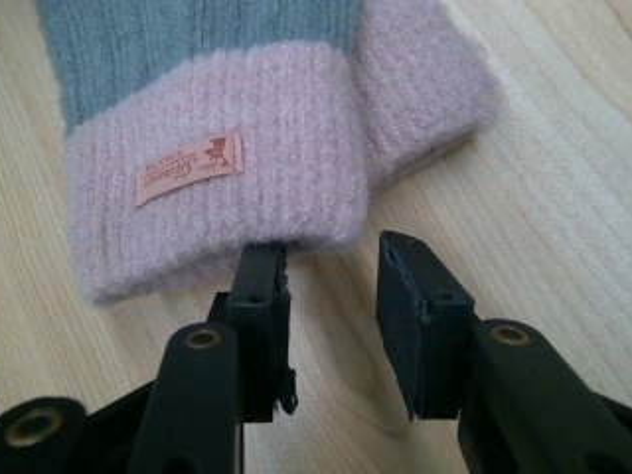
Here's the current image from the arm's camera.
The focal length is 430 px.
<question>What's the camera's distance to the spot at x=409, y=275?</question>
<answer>About 8.2 cm.</answer>
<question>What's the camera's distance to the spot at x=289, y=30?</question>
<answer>About 11.6 cm.</answer>
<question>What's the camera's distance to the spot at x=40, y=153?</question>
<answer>About 14.4 cm.</answer>
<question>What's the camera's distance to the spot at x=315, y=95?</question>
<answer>About 11.1 cm.</answer>
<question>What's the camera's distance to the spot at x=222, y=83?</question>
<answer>About 11.5 cm.</answer>
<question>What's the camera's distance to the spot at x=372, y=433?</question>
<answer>About 11.7 cm.</answer>
